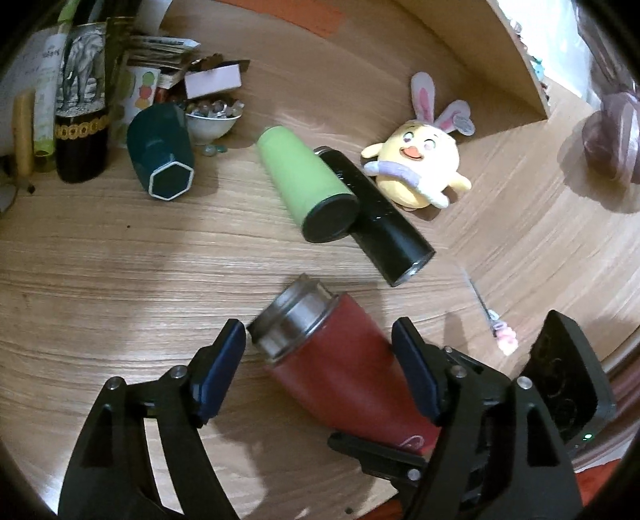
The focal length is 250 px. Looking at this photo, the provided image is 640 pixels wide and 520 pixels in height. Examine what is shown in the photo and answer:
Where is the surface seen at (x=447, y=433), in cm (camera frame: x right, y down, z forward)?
(3.3, 4.6, 4.6)

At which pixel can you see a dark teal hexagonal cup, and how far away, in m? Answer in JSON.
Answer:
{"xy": [164, 160], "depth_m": 0.163}

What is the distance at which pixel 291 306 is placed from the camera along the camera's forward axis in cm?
11.2

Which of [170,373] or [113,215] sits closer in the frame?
[170,373]

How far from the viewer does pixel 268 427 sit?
12.0 cm

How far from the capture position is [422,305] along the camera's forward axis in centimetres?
27.9

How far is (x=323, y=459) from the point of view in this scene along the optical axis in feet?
0.384

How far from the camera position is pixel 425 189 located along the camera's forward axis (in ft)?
1.221

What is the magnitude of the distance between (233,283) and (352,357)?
113 millimetres

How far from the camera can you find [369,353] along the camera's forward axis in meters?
0.109

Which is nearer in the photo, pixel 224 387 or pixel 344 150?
pixel 224 387

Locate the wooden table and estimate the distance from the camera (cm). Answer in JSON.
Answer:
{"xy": [120, 280], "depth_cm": 13.0}

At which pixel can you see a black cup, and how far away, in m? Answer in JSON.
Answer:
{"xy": [380, 224], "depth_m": 0.255}

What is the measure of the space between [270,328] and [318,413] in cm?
5.1

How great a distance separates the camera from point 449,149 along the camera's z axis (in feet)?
1.226

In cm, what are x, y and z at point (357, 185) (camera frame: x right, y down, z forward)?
(4.4, -8.6, 27.7)

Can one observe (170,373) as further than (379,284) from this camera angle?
No

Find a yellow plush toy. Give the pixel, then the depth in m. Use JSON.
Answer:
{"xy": [420, 168], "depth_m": 0.380}

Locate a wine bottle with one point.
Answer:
(80, 112)

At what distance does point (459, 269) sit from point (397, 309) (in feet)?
0.817

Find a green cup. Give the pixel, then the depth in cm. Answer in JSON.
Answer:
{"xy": [308, 188], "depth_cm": 22.8}

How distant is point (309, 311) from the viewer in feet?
0.365

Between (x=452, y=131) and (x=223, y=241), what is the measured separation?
47.2 cm
